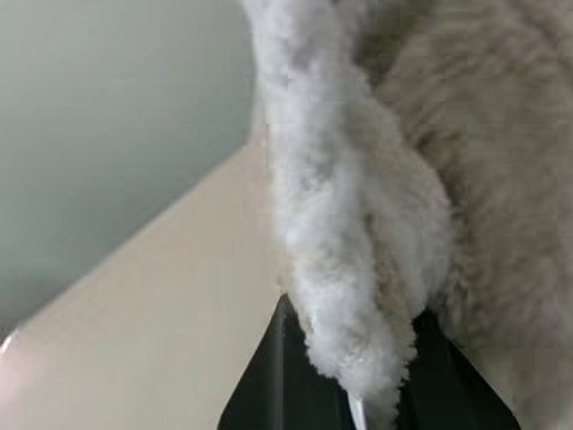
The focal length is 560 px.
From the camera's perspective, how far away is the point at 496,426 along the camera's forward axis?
0.061 m

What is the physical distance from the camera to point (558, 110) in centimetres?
8.1

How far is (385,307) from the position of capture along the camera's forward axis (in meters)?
0.064

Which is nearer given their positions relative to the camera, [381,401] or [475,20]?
[381,401]

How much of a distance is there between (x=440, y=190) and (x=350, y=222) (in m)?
0.017

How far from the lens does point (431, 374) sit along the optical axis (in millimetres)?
63

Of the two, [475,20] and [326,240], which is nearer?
[326,240]

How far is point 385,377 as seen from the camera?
62 millimetres

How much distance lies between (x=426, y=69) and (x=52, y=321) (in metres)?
0.807

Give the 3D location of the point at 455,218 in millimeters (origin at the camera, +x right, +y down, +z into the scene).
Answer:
(23, 1, 77)

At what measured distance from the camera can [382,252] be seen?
0.216 ft

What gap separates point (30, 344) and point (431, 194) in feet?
2.762

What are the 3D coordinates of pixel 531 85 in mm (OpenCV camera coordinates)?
(36, -19, 82)

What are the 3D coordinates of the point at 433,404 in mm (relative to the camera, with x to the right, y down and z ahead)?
(16, 21, 61)

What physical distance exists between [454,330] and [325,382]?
0.079 feet

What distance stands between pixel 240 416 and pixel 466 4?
68 millimetres

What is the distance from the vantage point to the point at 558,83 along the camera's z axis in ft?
0.268

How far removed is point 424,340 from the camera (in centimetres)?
6.6

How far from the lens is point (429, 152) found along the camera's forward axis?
0.083m
